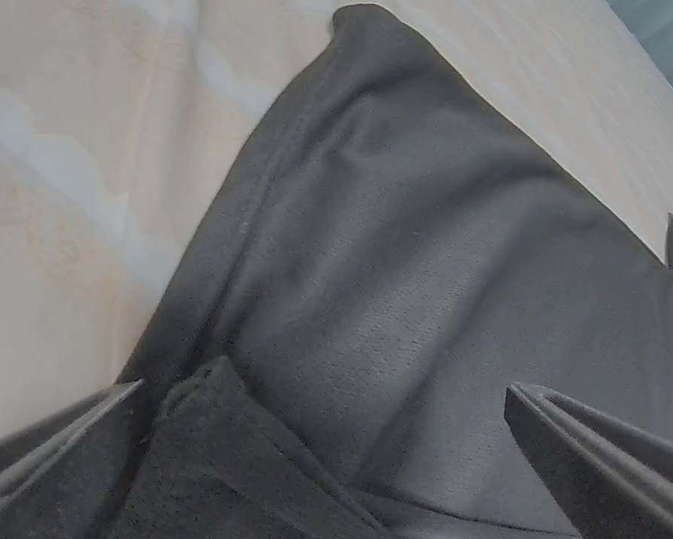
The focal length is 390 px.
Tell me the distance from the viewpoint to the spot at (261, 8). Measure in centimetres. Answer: approx. 15.3 cm
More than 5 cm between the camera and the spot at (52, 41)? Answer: yes
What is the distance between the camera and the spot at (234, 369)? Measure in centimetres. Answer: approx. 10.2 cm
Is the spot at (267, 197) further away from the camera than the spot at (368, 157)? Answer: no
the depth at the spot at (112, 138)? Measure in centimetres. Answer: approx. 10.8 cm
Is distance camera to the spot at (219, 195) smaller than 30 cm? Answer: yes
